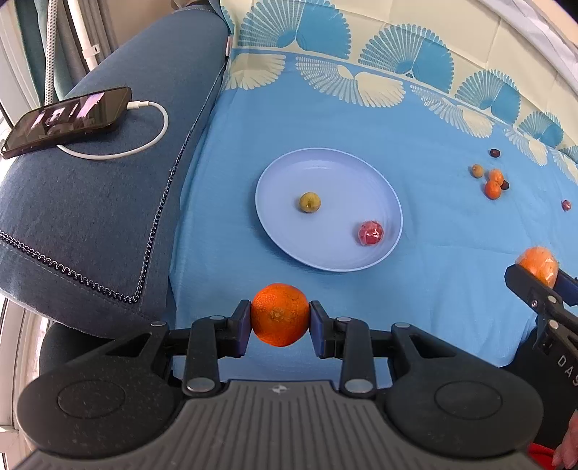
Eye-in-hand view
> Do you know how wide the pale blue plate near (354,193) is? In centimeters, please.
20.0 centimeters
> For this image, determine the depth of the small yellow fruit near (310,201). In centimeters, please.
34.2 centimeters
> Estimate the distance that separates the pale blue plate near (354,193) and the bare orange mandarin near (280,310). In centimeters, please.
28.7 centimeters
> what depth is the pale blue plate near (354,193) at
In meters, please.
0.376 meters
